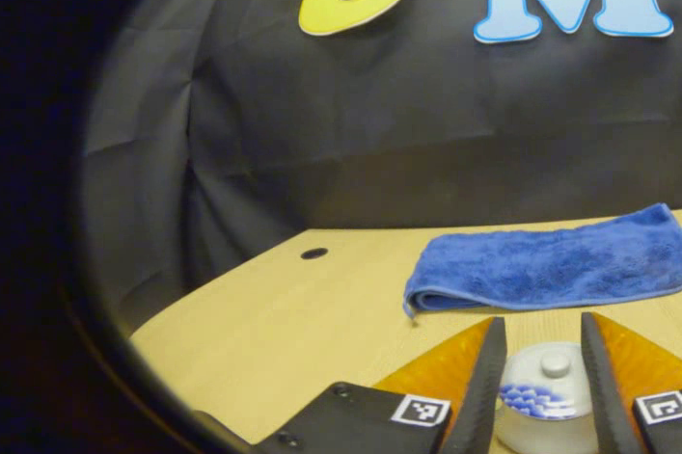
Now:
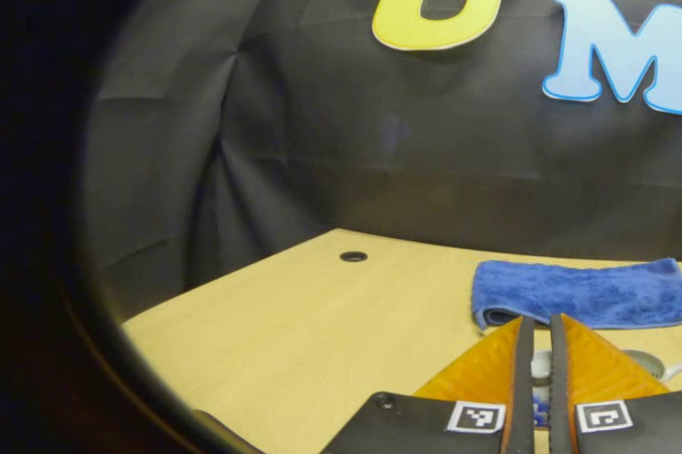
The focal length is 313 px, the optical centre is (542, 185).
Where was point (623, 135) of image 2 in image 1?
[578, 69]
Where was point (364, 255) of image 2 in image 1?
[324, 251]
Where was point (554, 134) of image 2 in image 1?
[497, 83]
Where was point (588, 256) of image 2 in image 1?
[570, 218]
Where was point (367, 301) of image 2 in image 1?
[309, 296]
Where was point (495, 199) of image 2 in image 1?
[448, 167]
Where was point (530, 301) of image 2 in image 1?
[470, 277]
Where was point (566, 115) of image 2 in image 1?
[507, 58]
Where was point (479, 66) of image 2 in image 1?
[408, 31]
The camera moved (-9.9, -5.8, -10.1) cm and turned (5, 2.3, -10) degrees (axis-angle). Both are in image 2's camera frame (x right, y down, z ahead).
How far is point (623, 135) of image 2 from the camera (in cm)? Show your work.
Match in image 1: (578, 69)
Lens distortion: too large to triangulate
Depth ≈ 68.2 cm
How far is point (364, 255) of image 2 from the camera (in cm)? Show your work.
Match in image 1: (324, 251)
Lens distortion: too large to triangulate
Depth ≈ 57.6 cm
